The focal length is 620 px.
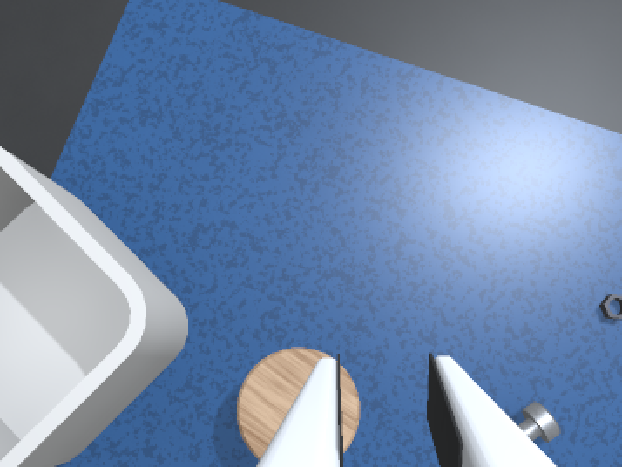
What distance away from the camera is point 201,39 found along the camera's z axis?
28.8 cm

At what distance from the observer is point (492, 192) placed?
26.9 centimetres

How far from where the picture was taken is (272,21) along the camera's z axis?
11.37 inches

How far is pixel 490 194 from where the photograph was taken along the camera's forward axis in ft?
0.883

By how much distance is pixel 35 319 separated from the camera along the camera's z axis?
0.260 metres

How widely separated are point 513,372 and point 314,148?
127 mm

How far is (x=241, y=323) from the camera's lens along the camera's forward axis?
26.1 centimetres

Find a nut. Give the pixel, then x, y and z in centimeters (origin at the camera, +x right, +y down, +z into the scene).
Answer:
(621, 302), at (12.9, 2.9, 25.5)

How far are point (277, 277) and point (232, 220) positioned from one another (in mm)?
32

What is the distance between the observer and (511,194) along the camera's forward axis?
10.58 inches

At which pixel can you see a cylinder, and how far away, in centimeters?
(279, 392), 22.9 centimeters

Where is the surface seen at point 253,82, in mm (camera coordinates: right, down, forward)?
(-25, -67, 283)

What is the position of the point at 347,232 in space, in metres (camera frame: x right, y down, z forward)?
(0.016, 0.000, 0.267)

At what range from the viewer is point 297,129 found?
0.278 meters

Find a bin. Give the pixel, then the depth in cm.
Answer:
(7, 321), 26.1 cm

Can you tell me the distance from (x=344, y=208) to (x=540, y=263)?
8.7cm
